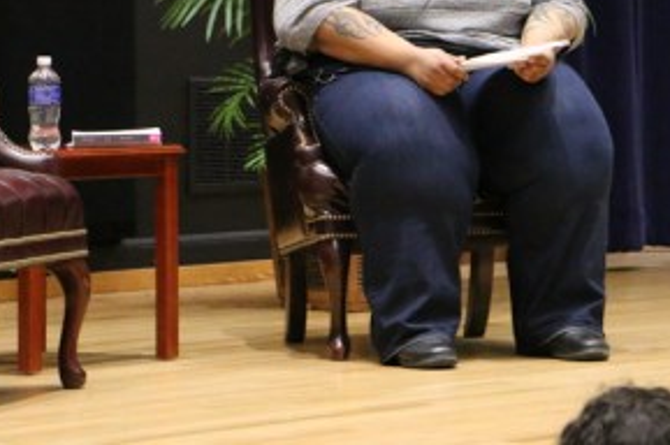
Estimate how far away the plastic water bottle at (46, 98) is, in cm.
764.0
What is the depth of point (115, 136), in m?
7.454
